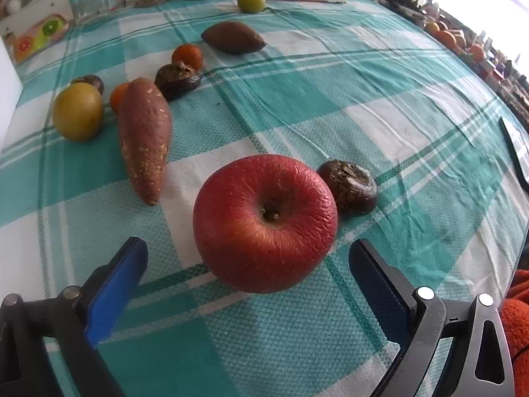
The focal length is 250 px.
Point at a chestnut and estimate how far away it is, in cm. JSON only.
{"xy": [351, 183], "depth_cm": 14.3}
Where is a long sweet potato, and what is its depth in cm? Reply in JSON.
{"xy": [144, 112], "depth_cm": 15.2}
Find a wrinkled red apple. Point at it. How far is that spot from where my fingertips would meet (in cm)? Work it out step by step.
Where the fingertips would meet: pixel (246, 234), depth ≈ 13.1 cm
Wrinkled red apple: pixel (264, 218), depth ≈ 10.2 cm
Ahead = object depth − fingertip depth = 10.2 − 13.1 = -2.9 cm
Right of the fingertips ≈ 0.8 cm
Down from the fingertips ≈ -1.5 cm
Straight-line distance = √(ahead² + right² + down²) = √((-2.9)² + 0.8² + (-1.5)²) = 3.4 cm
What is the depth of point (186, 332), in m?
0.110
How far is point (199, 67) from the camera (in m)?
0.236
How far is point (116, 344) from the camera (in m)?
0.100
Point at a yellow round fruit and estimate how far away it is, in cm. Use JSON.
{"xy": [76, 116], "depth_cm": 15.6}
